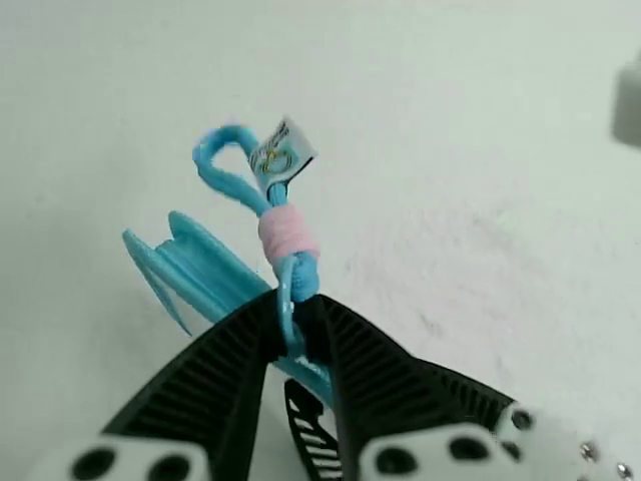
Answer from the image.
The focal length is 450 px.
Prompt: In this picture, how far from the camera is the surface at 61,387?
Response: 33.1 centimetres

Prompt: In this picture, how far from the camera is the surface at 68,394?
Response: 33.0 centimetres

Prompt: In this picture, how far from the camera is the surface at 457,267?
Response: 36.7 centimetres

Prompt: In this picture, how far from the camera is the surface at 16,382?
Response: 33.1 centimetres

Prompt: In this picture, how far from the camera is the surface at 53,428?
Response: 32.2 centimetres

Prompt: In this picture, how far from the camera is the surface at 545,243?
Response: 37.5 centimetres

